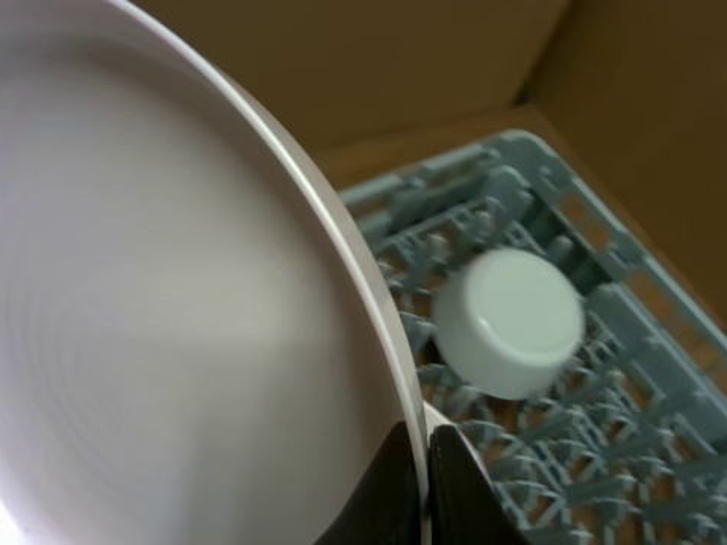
As the crow flies, the round white plate seen at (140, 303) to the upturned white cup seen at (506, 321) is 26 centimeters.
In reality, the upturned white cup seen at (506, 321) is 11 centimeters wide.
In this photo, of the upturned white cup seen at (506, 321) and the round white plate seen at (140, 303), the more distant one is the upturned white cup.
